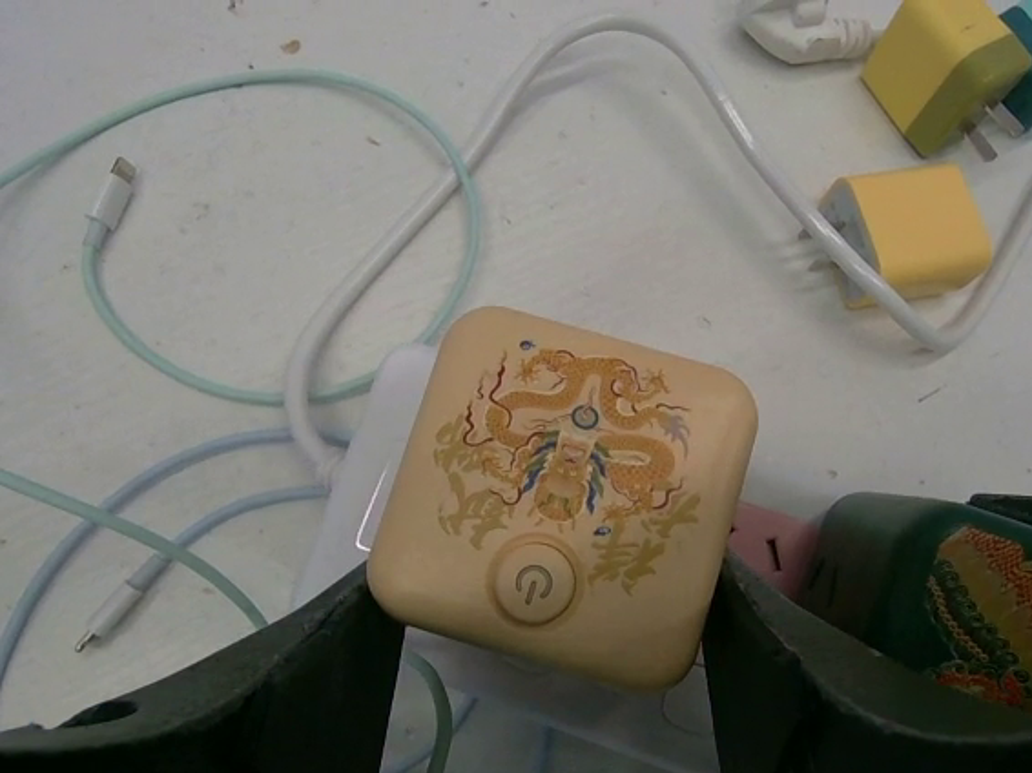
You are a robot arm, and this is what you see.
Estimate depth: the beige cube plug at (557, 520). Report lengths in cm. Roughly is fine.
It's roughly 11 cm from the lens.
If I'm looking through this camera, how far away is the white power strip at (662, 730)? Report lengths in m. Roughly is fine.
It's roughly 0.16 m from the lens.
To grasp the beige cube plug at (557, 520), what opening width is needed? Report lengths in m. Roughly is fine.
The beige cube plug at (557, 520): about 0.05 m.
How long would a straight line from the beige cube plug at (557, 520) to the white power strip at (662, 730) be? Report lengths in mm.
Just about 76 mm.
